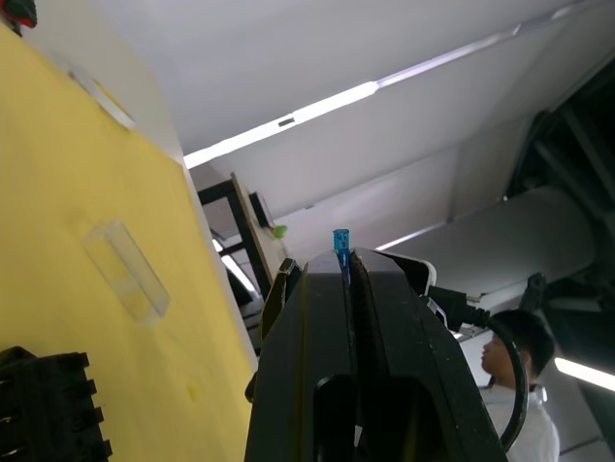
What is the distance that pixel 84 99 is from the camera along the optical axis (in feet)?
1.327

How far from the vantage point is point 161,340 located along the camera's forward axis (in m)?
0.332

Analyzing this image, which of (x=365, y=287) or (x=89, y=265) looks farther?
(x=89, y=265)

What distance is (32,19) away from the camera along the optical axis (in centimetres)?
34.5

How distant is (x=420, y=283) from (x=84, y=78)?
417 millimetres

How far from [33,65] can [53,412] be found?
309 mm

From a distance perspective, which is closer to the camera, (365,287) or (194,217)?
(365,287)

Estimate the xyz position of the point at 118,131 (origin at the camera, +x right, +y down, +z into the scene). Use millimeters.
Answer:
(-238, -125, 465)

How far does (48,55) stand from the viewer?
1.238 ft

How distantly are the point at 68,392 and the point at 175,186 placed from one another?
0.464 meters

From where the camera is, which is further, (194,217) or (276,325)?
(194,217)

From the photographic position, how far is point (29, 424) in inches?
6.19

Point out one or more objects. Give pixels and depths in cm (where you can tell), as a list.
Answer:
- clear rectangular plastic cover [124, 268]
- tiny teal-blue fuse [340, 241]: 10.5 cm

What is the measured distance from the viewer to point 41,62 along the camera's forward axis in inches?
13.48

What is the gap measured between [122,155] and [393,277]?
0.453 metres

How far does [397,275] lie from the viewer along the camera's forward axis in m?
0.077

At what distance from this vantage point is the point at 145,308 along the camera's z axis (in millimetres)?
323

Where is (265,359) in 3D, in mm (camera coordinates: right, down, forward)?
(-7, 22, 64)
